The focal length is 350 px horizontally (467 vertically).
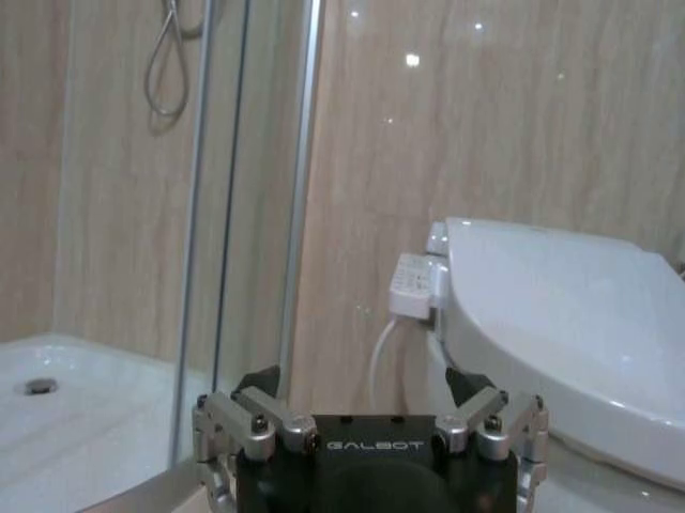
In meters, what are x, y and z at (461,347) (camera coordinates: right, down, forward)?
(0.151, 0.084, 0.454)

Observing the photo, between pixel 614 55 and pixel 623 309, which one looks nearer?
pixel 623 309

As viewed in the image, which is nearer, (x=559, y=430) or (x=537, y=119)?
(x=559, y=430)

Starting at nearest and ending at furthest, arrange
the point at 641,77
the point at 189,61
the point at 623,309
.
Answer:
the point at 623,309 → the point at 641,77 → the point at 189,61

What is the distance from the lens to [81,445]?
2.522 feet

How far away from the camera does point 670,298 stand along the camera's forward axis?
47.3 cm

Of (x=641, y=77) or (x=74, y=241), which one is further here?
(x=74, y=241)

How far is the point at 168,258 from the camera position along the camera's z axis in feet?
3.580

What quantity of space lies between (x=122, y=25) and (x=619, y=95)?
1.460 m

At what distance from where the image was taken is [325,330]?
104.4cm

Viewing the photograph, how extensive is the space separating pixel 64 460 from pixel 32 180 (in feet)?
2.271

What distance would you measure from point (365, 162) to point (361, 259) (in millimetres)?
210

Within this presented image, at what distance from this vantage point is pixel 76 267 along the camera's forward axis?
1136 millimetres

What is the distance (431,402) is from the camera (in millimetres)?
507

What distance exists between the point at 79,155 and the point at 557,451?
1.390 m

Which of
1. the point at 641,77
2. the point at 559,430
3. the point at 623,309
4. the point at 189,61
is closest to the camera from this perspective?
the point at 559,430

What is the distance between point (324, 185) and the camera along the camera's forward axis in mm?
1025

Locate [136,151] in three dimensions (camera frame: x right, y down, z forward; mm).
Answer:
(-671, -267, 1093)

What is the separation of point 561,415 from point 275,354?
0.819 m

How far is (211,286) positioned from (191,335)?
0.243 ft

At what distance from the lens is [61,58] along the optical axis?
1.084m

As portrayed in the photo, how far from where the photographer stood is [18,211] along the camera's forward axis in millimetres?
1009

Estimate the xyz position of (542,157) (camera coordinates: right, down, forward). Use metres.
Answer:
(0.534, -0.216, 0.941)
